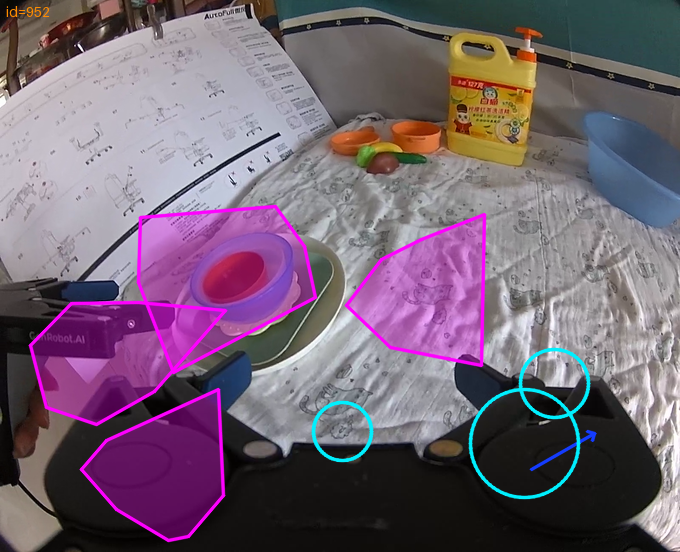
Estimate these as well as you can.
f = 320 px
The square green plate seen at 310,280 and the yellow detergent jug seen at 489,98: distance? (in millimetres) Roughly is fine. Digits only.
404
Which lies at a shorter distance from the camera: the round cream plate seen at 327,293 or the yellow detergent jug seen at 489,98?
round cream plate
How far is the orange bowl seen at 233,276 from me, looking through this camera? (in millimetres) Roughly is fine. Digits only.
289
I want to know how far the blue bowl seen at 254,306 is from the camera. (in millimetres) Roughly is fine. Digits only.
252
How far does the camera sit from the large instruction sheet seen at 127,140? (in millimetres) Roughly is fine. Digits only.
389
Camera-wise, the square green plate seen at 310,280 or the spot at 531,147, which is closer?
square green plate seen at 310,280
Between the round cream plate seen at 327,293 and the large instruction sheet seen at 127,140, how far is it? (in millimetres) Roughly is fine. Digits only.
441
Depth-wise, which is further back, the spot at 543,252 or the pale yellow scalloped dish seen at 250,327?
spot at 543,252
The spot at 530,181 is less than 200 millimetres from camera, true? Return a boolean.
False
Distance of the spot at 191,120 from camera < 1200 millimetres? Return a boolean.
True
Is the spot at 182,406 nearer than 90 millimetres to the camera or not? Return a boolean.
True
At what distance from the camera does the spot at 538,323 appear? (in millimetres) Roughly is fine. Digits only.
256
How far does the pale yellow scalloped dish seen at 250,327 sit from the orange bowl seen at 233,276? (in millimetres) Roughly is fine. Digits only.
54
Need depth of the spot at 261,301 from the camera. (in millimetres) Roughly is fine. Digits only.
253
